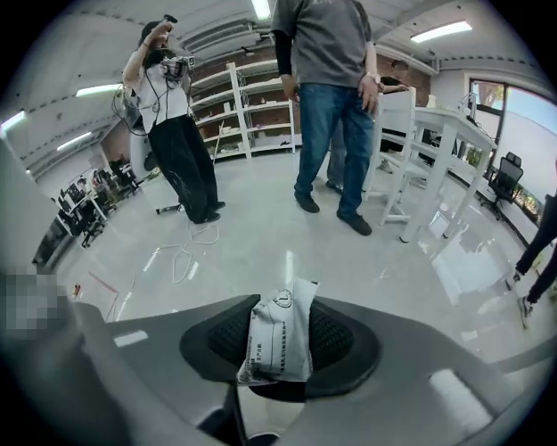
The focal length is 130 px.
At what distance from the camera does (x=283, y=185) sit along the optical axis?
1.454m

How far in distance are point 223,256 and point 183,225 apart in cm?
65.1

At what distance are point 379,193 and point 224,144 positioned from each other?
3.329 metres

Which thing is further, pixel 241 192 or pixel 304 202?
pixel 241 192

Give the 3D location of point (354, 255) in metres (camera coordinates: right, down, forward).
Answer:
(0.426, 0.180, 0.687)

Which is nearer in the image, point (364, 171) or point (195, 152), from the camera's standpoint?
point (364, 171)

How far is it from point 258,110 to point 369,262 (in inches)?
129.84

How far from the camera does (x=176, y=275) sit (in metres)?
0.699

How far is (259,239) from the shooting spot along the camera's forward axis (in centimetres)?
86.5

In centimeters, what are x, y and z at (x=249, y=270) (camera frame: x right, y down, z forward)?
(-15.9, 25.6, 69.4)

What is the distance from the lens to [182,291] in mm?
614

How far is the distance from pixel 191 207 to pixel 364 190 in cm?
158.4

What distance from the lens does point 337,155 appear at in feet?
3.435

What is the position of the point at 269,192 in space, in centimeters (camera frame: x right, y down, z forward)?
(-9.2, -31.6, 136.9)

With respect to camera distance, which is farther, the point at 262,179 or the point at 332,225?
the point at 262,179

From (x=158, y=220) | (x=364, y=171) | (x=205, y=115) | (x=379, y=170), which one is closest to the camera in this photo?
(x=364, y=171)

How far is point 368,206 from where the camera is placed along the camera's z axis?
1018mm

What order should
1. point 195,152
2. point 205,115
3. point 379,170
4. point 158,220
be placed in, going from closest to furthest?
point 195,152
point 158,220
point 379,170
point 205,115

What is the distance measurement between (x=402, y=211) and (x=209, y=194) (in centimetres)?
153.8

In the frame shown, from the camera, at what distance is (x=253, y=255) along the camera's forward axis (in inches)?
30.38

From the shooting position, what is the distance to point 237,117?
8.213 ft

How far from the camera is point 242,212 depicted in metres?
1.136

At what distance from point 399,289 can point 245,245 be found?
900 millimetres
